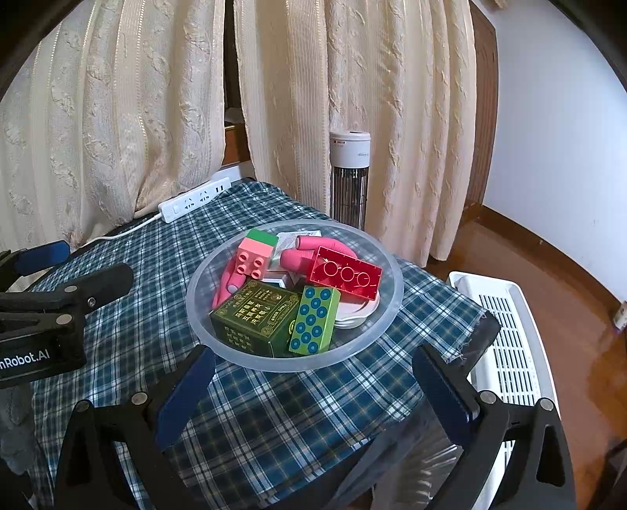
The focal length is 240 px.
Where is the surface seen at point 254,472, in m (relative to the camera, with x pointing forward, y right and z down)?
(0.124, -0.043, 0.139)

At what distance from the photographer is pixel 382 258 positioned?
0.870 feet

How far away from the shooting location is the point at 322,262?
0.206 m

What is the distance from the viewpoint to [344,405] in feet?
0.542

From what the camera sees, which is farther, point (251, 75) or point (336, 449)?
point (251, 75)

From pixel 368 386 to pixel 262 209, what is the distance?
37.4 centimetres

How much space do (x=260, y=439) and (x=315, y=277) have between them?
0.138 meters

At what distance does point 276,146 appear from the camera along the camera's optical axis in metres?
0.584

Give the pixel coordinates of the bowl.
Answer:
(204, 314)

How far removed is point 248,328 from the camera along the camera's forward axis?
0.181 meters

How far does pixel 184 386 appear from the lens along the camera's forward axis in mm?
76

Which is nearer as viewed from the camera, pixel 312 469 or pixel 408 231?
pixel 312 469

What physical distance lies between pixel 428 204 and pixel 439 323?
1.071m

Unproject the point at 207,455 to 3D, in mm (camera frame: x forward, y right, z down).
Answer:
(132, -82, 136)

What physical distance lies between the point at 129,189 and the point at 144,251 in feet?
0.606

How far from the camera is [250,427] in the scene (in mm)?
153

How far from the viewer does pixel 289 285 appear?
0.239m

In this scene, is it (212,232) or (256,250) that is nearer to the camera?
(256,250)
